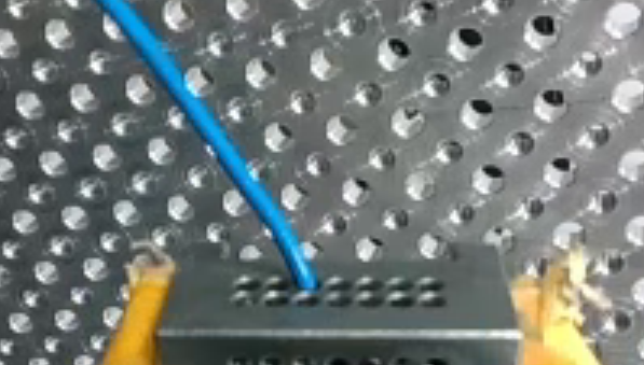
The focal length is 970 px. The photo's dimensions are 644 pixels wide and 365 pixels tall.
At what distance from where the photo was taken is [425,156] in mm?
280

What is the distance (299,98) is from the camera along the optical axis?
28.7cm

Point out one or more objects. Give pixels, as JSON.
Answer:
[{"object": "connector", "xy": [341, 289]}]

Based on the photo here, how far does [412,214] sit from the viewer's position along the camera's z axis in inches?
11.42

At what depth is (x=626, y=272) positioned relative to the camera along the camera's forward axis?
27.9 cm

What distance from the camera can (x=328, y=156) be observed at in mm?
289

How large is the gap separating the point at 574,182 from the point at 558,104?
0.076ft

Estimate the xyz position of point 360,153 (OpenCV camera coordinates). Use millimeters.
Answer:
(11, -8, 285)

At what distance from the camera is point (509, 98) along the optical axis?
26.6 centimetres

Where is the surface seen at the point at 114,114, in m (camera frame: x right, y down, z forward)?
(-0.064, -0.021, 0.304)

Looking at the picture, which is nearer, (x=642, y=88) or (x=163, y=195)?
(x=642, y=88)

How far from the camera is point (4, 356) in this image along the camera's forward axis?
0.366 m

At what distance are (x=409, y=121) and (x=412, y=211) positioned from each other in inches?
1.10

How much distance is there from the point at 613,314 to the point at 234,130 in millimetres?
126

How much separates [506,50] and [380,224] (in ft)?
0.217

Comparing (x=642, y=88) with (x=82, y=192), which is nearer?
(x=642, y=88)

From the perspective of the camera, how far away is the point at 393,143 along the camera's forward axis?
0.281 metres
